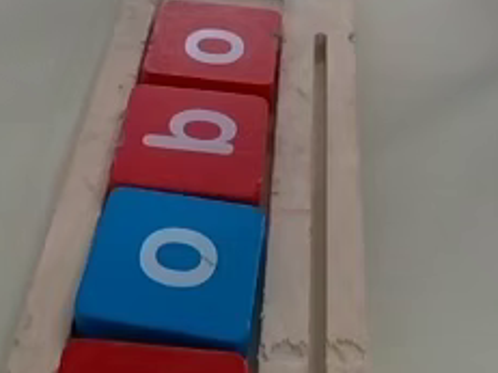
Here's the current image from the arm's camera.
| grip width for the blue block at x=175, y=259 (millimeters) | 29 |
